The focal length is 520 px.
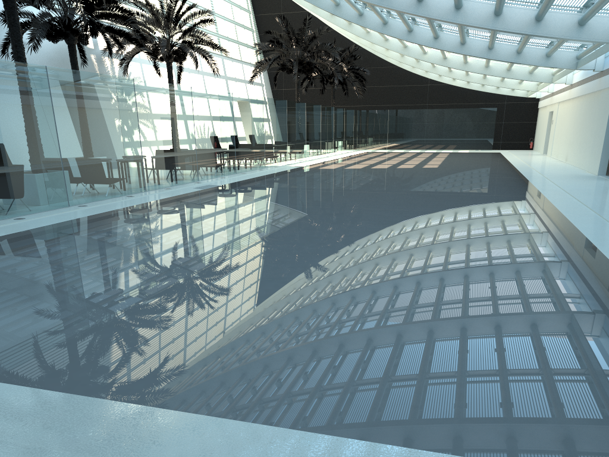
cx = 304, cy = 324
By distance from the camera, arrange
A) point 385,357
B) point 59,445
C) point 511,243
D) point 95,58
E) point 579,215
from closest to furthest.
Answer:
1. point 59,445
2. point 385,357
3. point 511,243
4. point 579,215
5. point 95,58

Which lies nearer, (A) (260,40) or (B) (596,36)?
(B) (596,36)

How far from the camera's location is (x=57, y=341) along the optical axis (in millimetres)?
4034

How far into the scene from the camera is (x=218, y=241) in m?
7.57

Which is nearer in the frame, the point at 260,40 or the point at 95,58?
the point at 95,58

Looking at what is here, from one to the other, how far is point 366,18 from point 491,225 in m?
13.9

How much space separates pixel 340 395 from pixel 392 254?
3.90m

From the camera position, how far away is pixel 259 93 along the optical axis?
120 ft

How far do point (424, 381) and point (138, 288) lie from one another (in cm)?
329

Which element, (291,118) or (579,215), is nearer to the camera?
(579,215)

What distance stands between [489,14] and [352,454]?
1360 centimetres

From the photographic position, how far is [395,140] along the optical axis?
119 feet

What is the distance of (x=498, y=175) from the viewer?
1739 centimetres

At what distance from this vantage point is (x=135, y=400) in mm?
3148

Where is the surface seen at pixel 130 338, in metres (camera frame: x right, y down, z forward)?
(-1.37, 0.10, 4.09)

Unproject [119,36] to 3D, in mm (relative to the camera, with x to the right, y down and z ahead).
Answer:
(-6297, -9799, 17624)

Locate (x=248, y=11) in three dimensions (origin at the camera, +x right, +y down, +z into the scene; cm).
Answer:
(-391, -2206, 3645)

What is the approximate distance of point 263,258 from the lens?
6571 mm

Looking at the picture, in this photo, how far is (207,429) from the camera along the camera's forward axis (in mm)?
2827

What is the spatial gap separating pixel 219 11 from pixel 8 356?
34448mm

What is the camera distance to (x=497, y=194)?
41.1ft

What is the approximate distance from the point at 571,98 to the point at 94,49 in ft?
66.3

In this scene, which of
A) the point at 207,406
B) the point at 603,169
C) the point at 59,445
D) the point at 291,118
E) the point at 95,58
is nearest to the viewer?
the point at 59,445
